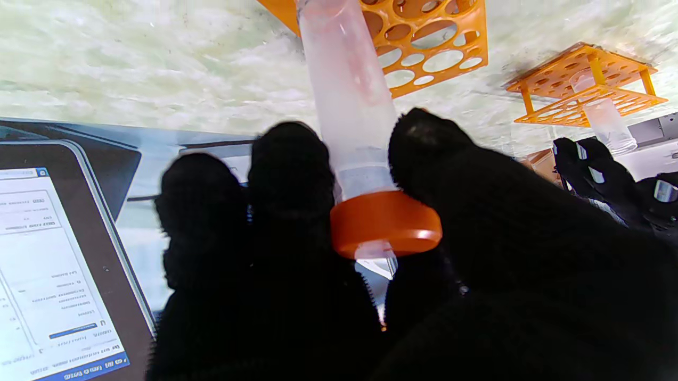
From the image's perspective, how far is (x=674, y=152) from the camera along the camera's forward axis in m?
1.490

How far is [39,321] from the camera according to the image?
362mm

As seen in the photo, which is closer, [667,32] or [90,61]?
[90,61]

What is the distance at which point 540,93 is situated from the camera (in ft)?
1.405

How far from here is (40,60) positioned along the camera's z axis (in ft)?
0.741

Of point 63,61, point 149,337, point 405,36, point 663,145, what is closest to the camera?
point 405,36

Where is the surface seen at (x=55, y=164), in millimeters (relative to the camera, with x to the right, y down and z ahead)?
(-418, -38, 419)

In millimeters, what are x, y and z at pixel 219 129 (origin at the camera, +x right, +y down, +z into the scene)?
(-167, -86, 405)

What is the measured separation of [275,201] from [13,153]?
1.752 ft

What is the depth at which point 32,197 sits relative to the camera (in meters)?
0.395

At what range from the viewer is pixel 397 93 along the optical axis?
260mm

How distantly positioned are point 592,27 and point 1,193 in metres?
0.739

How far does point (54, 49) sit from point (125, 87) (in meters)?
0.061

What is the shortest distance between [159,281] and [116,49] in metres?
0.355

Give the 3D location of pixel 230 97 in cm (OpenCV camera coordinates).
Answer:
(-12.2, -10.5, 32.6)

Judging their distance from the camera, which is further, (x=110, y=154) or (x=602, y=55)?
(x=110, y=154)

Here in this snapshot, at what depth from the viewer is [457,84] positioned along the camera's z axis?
379 millimetres

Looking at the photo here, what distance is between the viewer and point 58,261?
0.390 metres

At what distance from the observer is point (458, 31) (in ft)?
0.611

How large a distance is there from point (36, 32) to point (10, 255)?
1.098 feet

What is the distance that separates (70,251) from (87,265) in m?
0.029

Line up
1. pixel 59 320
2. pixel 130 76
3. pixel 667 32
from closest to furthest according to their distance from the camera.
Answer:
pixel 130 76, pixel 667 32, pixel 59 320

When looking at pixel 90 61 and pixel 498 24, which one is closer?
pixel 90 61
